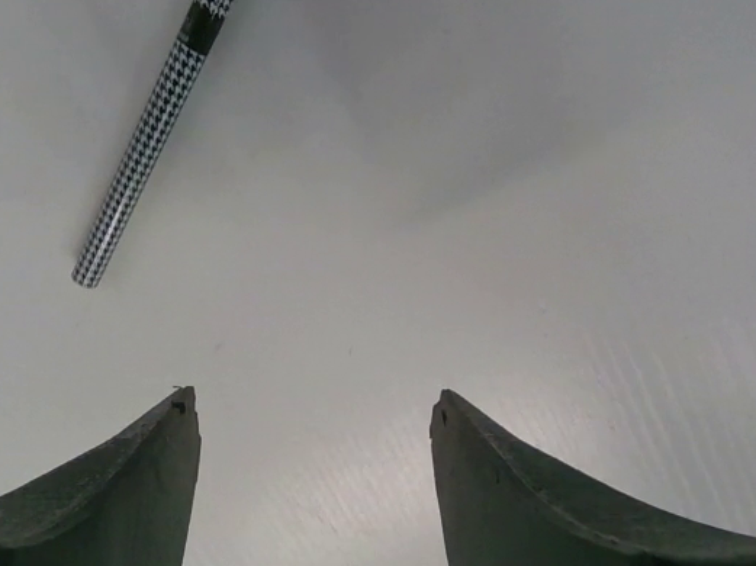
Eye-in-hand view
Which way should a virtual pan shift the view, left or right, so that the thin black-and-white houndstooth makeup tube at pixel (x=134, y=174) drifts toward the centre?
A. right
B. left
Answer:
B. left
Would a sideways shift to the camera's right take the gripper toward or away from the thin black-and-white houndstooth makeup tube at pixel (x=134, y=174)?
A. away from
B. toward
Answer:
A. away from
